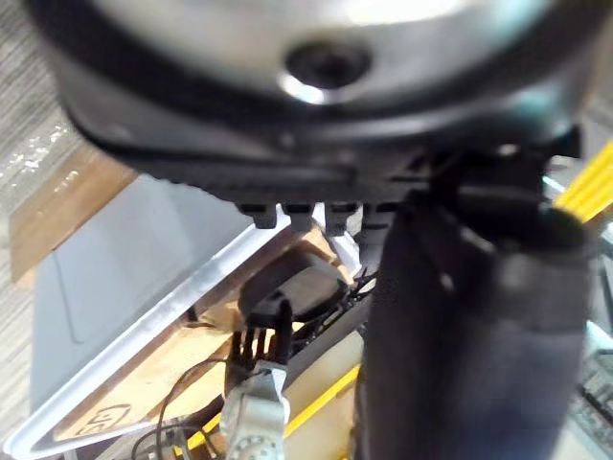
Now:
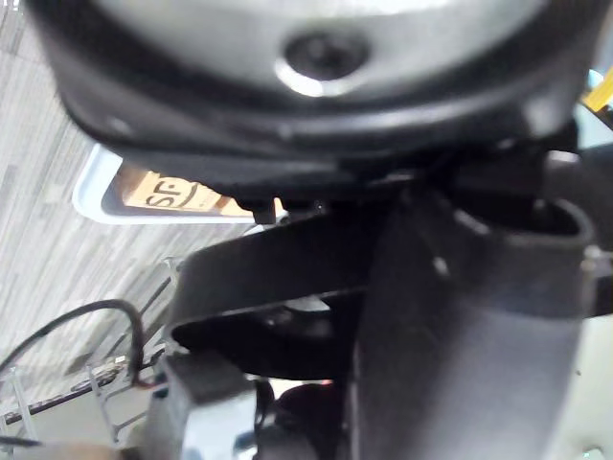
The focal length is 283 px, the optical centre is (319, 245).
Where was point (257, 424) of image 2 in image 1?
out of view
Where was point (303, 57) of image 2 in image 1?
moved
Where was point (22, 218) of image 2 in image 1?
out of view
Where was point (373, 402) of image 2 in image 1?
on the gripper
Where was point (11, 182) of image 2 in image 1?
out of view
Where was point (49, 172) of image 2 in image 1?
out of view
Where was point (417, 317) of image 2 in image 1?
on the gripper
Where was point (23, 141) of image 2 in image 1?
out of view
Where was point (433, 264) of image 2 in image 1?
on the gripper
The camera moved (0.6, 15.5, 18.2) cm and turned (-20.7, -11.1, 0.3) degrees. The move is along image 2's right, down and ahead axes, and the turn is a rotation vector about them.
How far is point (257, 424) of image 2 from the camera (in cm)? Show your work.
In image 1: out of view, so can't triangulate
Estimated depth ≈ 10.7 cm
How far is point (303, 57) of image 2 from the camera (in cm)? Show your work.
In image 1: it moved, so can't triangulate
Estimated depth ≈ 4.2 cm
